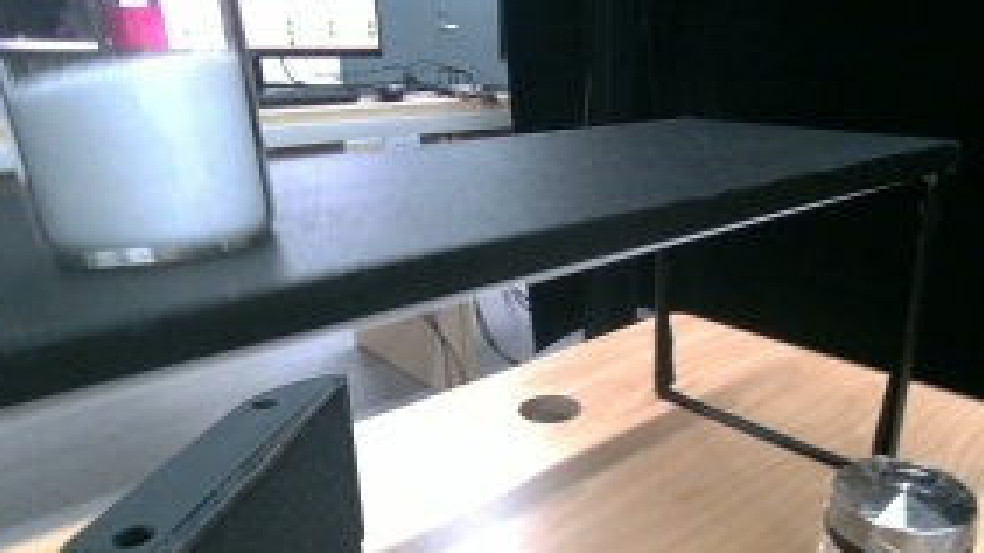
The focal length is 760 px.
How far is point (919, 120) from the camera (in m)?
1.260
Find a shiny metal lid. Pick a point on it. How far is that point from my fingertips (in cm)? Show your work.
Where the fingertips would meet: at (670, 411), depth ≈ 11.4 cm
Shiny metal lid: at (901, 509), depth ≈ 32.0 cm
Forward = object depth - fingertip depth = 32.0 - 11.4 = 20.6 cm
Right of the fingertips ≈ 11.5 cm
Down from the fingertips ≈ 5.5 cm
Distance = √(forward² + right² + down²) = √(20.6² + 11.5² + 5.5²) = 24.2 cm
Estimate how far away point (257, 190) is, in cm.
21.3
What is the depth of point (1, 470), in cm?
178.7
